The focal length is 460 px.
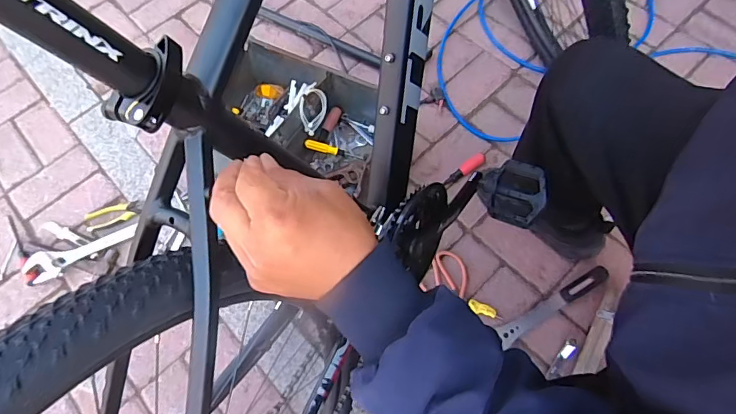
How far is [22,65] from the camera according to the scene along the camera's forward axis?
1.207 meters

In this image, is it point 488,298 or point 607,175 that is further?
point 488,298

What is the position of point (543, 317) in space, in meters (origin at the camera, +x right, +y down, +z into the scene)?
(0.340, 0.213, 0.892)

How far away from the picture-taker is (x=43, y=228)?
1008 mm

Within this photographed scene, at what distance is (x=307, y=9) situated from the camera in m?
1.235

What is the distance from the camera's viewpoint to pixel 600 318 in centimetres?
86.1

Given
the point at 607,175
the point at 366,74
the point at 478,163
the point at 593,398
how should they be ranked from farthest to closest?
the point at 366,74, the point at 478,163, the point at 607,175, the point at 593,398

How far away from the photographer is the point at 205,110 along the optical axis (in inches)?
13.14

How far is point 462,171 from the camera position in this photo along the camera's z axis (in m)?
1.030

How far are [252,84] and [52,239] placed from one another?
558 mm

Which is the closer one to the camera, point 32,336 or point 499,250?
point 32,336

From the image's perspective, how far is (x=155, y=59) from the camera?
299 millimetres

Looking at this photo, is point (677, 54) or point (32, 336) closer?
point (32, 336)

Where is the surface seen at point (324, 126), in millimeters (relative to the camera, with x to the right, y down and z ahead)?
(-100, -184, 1060)

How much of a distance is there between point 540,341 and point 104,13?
1.352 metres

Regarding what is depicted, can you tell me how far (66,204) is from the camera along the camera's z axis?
3.401 feet

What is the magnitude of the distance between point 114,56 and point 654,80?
0.541 meters

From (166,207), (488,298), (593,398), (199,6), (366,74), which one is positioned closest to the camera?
(593,398)

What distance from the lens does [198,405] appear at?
391 mm

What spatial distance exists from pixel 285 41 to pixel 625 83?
88.4cm

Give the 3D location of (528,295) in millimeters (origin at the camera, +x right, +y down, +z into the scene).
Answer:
(318, 176, 912)

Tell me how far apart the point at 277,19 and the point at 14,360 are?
1.096m

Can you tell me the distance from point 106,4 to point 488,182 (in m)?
1.179
